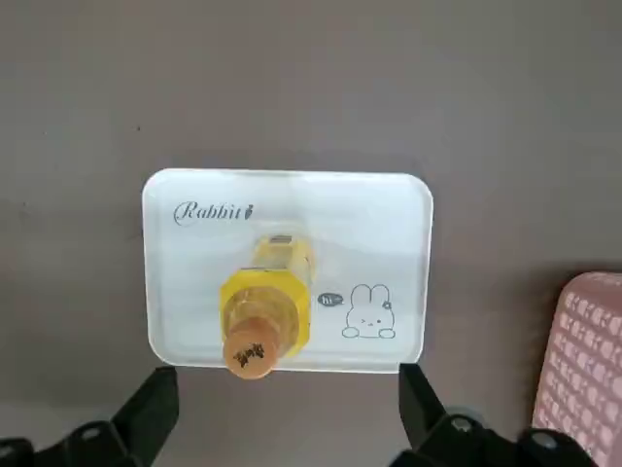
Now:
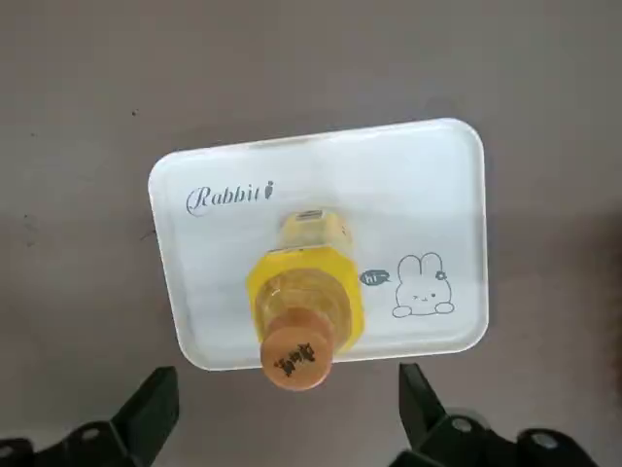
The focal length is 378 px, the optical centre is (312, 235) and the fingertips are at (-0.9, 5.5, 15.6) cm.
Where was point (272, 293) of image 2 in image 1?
[239, 303]
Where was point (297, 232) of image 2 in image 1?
[268, 253]
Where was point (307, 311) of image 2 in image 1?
[264, 320]
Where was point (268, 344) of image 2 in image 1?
[230, 342]
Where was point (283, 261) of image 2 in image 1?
[251, 278]
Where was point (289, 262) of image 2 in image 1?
[255, 279]
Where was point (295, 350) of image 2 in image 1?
[250, 348]
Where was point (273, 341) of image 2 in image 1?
[234, 339]
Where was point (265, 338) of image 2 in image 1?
[228, 337]
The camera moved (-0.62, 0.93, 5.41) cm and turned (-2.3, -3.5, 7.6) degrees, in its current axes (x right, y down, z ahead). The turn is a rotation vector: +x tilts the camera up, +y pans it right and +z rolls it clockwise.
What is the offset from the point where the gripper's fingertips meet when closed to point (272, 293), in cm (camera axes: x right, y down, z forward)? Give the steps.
Match in image 1: (239, 303)
Lens distortion: small
Without the rotation = (239, 303) rotated by (2.3, 3.5, -7.6) degrees = (271, 294)
Disparity in x = 271 − 272 = -1 px, too small to triangulate
Depth by eye ≈ 17.7 cm
Right of the camera = (x − centre x) × depth / focal length = (272 − 312) × 17.7 / 378 = -1.9 cm
Down from the camera = (y − centre y) × depth / focal length = (293 − 235) × 17.7 / 378 = 2.7 cm
Offset = (right, down, depth) − fingertips = (-1.9, 2.7, 17.7) − (-0.9, 5.5, 15.6) = (-1.0, -2.8, 2.1) cm
Would the fingertips close on that exact spot? no
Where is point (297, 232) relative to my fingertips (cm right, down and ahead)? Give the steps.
Match in image 1: (268, 253)
Lens distortion: small
Without the rotation = (268, 253) rotated by (2.3, 3.5, -7.6) degrees = (293, 242)
Disparity in y = 242 − 232 = 10 px
Pixels from centre = 242 − 235 = 7 px
Depth = (focal length × move down − pixels from centre × move ahead) / disparity = (378 × 0.93 − 7 × 5.41) / 10 = (351.54 − 37.87) / 10 = 313.67 / 10 = 31.4 cm
Right of the camera = (x − centre x) × depth / focal length = (297 − 312) × 31.4 / 378 = -1.2 cm
Down from the camera = (y − centre y) × depth / focal length = (232 − 235) × 31.4 / 378 = -0.2 cm
Offset = (right, down, depth) − fingertips = (-1.2, -0.2, 31.4) − (-0.9, 5.5, 15.6) = (-0.3, -5.7, 15.8) cm
Would the fingertips close on that exact spot? no
